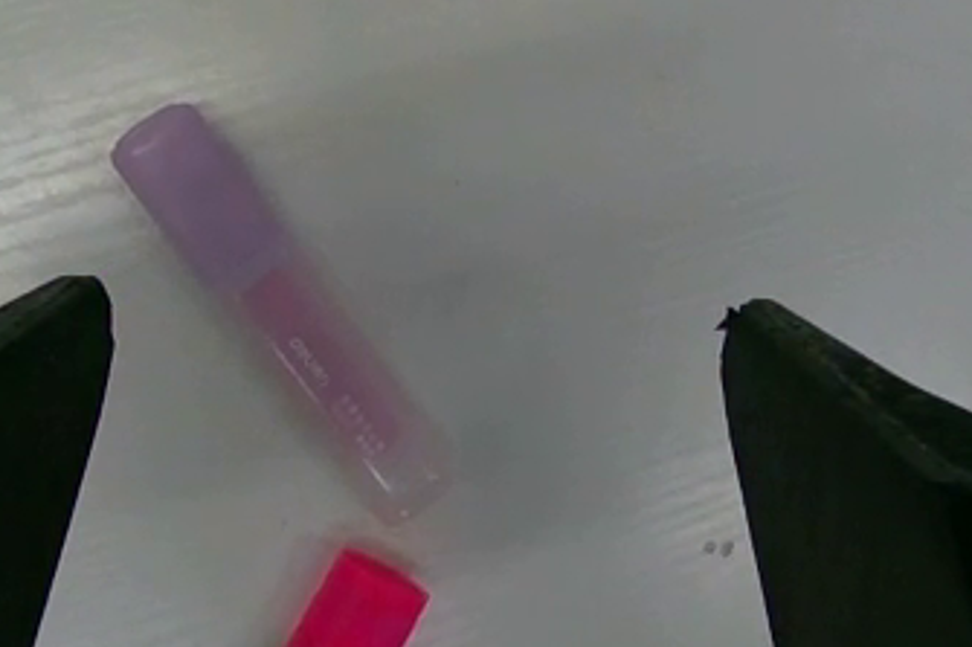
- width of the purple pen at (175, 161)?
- 21 millimeters.
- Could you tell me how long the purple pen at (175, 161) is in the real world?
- 120 millimeters.
